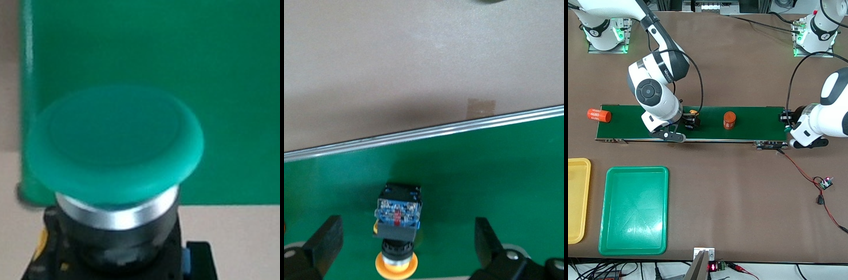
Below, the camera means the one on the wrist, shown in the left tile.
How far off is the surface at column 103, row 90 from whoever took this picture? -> approximately 128mm
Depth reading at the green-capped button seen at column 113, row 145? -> approximately 112mm
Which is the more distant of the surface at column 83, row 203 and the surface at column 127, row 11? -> the surface at column 127, row 11
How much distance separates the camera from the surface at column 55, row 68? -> approximately 242mm
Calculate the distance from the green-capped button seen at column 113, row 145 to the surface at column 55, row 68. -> approximately 138mm
